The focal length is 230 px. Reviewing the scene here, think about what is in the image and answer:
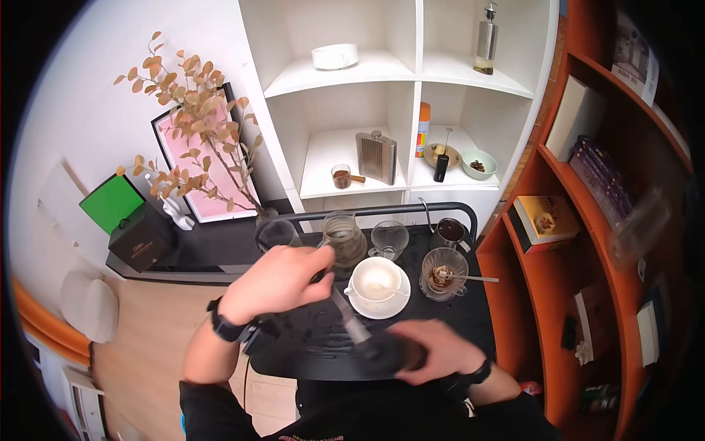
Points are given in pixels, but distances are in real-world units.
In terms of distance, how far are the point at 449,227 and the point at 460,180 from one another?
0.26m

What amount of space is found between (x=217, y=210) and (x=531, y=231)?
5.103ft

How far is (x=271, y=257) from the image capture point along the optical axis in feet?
0.83

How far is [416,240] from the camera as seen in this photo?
607mm

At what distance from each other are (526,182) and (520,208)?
93 millimetres

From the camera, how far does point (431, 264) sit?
0.47 meters

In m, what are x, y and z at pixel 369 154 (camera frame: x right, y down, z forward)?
(0.041, -0.225, 0.636)

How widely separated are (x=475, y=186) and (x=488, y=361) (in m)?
0.58

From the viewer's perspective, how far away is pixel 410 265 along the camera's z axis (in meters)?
0.56

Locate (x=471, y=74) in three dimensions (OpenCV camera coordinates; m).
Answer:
(0.304, -0.408, 0.425)

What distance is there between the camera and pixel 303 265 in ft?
0.81

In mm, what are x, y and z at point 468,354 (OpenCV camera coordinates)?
(159, 172, 253)

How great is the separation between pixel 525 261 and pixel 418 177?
0.47m

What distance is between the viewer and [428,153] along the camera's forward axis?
2.352 ft

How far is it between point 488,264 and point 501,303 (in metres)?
0.19

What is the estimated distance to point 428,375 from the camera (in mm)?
239

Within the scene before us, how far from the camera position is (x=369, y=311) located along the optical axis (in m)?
0.49

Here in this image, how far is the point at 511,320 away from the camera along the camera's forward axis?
786mm
